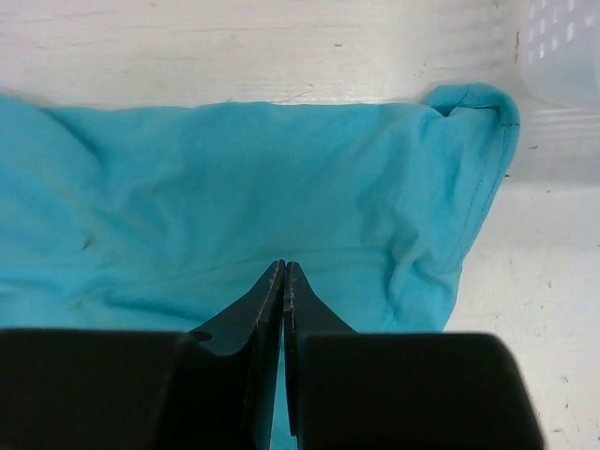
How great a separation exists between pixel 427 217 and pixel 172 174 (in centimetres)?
13.3

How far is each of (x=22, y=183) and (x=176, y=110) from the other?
0.092 m

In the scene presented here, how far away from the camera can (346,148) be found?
0.193 m

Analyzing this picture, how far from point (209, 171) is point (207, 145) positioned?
1.3 centimetres

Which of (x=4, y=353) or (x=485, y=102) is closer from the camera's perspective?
(x=4, y=353)

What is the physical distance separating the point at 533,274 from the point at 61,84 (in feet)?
0.950

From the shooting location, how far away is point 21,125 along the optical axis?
0.610ft

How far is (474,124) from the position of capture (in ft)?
0.600

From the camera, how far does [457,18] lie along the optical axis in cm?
19.2

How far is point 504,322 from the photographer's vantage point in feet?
0.739

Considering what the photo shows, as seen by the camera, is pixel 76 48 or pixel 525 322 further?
pixel 525 322

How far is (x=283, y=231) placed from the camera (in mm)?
203

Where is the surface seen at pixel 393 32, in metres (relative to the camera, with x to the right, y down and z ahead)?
(0.049, -0.105, 0.193)

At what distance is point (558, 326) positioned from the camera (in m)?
0.226

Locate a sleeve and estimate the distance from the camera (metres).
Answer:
(469, 98), 0.187 metres

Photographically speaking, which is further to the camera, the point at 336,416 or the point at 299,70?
the point at 299,70

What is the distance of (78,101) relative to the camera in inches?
7.72

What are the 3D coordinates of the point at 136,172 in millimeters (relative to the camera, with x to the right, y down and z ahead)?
(-87, -31, 193)
